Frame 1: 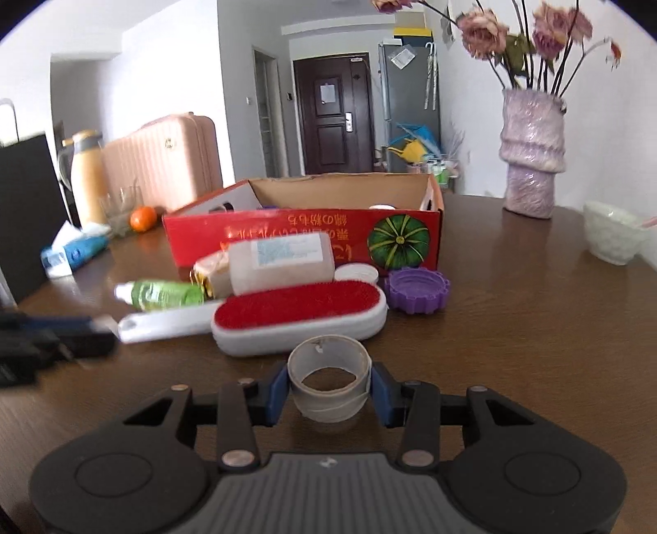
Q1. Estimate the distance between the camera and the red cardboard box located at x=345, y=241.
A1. 28.8 cm

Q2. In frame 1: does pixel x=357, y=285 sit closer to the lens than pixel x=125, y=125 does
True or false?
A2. True

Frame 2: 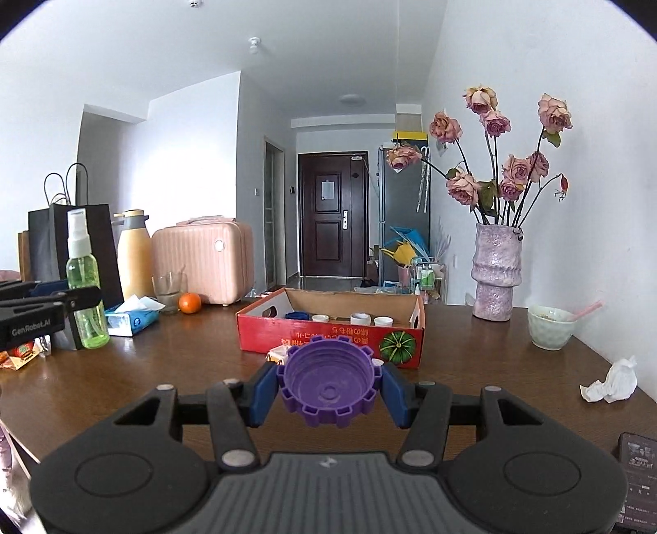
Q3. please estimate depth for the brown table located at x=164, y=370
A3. 45.9 cm

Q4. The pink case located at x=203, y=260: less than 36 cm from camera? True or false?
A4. False

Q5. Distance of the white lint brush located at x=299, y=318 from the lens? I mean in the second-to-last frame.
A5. 20.5 cm

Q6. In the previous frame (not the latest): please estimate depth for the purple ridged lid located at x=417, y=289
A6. 23.8 cm

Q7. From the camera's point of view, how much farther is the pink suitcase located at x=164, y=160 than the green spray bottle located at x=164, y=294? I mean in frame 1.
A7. 30.0 cm

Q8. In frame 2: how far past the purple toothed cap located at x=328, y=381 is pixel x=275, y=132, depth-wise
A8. 366.0 cm

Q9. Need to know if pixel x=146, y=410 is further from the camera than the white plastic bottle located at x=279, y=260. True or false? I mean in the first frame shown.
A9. False

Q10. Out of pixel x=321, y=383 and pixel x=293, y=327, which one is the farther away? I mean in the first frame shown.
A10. Pixel x=293, y=327

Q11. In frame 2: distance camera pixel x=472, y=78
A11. 118.1 cm

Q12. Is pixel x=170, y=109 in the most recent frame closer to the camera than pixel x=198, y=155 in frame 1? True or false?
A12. False

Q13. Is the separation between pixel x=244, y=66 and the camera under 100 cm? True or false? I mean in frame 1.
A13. False

